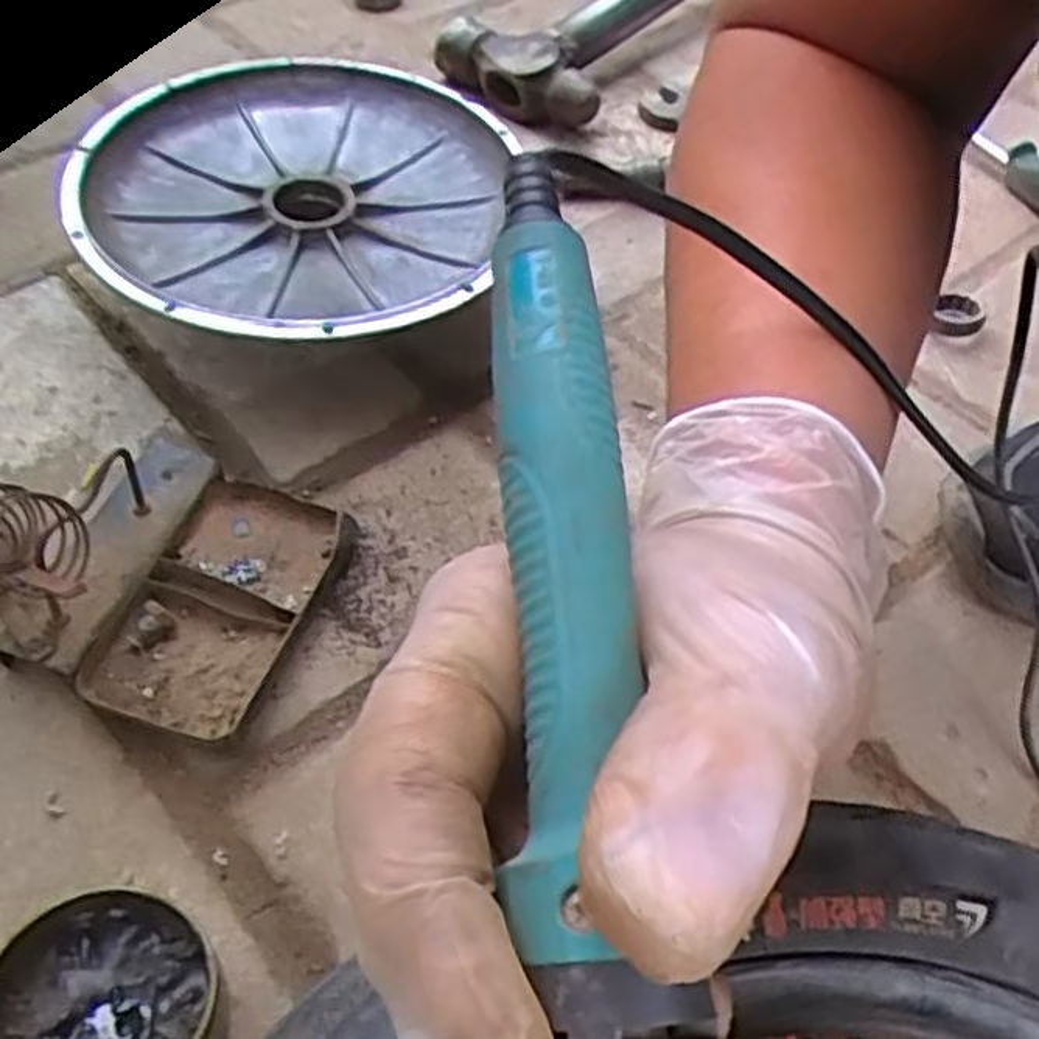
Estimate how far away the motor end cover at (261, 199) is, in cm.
49.3
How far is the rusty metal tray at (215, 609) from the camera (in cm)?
40.2
